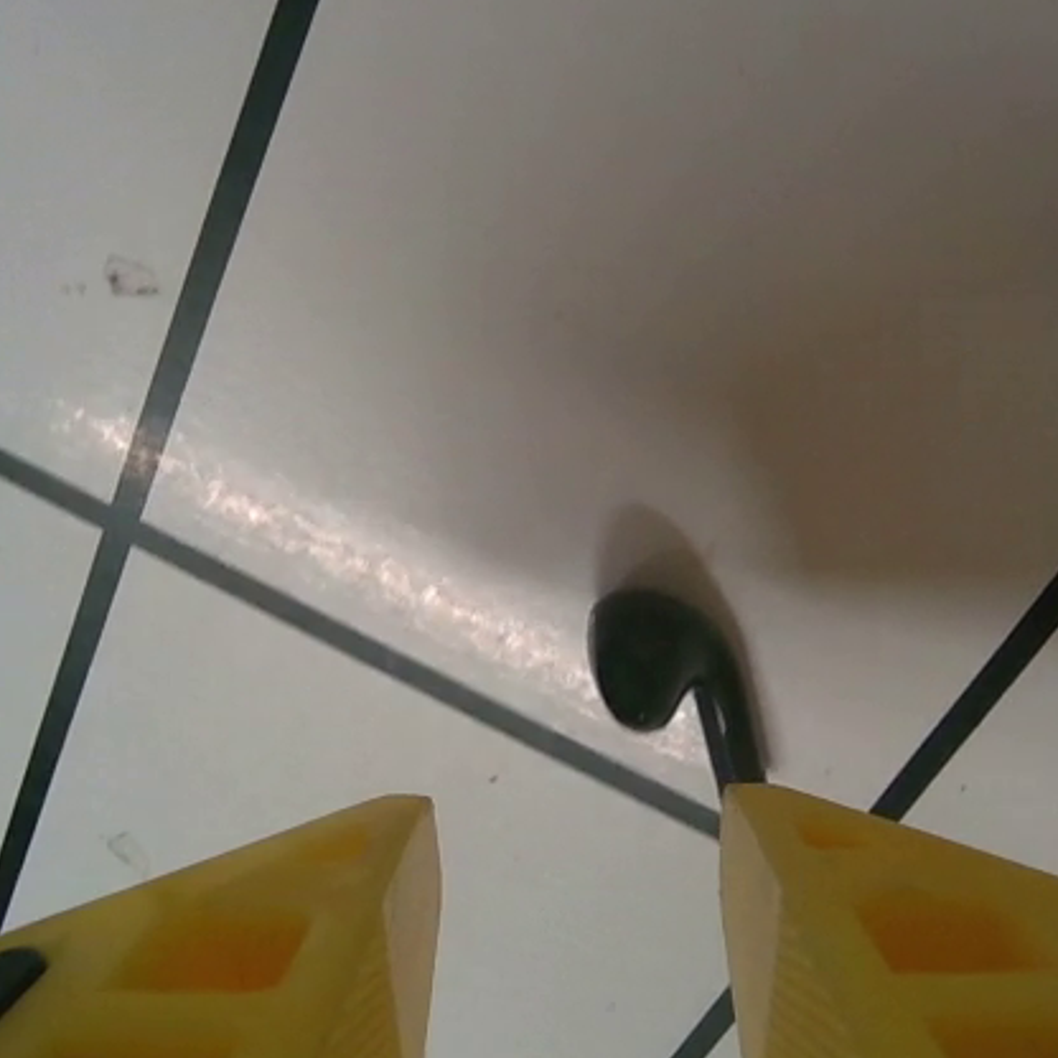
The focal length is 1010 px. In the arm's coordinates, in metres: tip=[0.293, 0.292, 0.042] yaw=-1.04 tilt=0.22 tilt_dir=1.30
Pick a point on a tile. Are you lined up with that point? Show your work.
Tile: pixel (225, 731)
Spot straight below the gripper: (606, 705)
Gap right in the picture ≈ -0.051 m
Gap up in the picture ≈ -0.010 m
Picture right, in the arm's axes = (cos(yaw), sin(yaw)) = (cos(-1.04), sin(-1.04)) = (0.506, -0.862)
Picture up, in the arm's axes = (-sin(yaw), cos(yaw)) = (0.862, 0.506)
Move = gap right × picture right + gap up × picture up = -0.051 × (0.506, -0.862) + (-0.010) × (0.862, 0.506) = (-0.034, 0.039) m
Goal = tip + move = (0.293, 0.292) + (-0.034, 0.039) = (0.259, 0.331) m
Distance to move = √((-0.034)² + 0.039²) = 0.052 m
Lined up (within 0.02 m)? 0.052 ≥ 0.02, so no
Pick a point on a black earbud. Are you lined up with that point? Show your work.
Black earbud: pixel (659, 652)
Spot straight below the gripper: (606, 705)
Gap right in the picture ≈ 0.006 m
Gap up in the picture ≈ 0.008 m
Picture right, in the arm's axes = (cos(yaw), sin(yaw)) = (cos(-1.04), sin(-1.04)) = (0.506, -0.862)
Picture up, in the arm's axes = (-sin(yaw), cos(yaw)) = (0.862, 0.506)
Move = gap right × picture right + gap up × picture up = 0.006 × (0.506, -0.862) + 0.008 × (0.862, 0.506) = (0.010, -0.001) m
Goal = tip + move = (0.293, 0.292) + (0.010, -0.001) = (0.303, 0.291) m
Distance to move = √(0.010² + (-0.001)²) = 0.010 m
Lined up (within 0.02 m)? 0.010 < 0.02, so yes
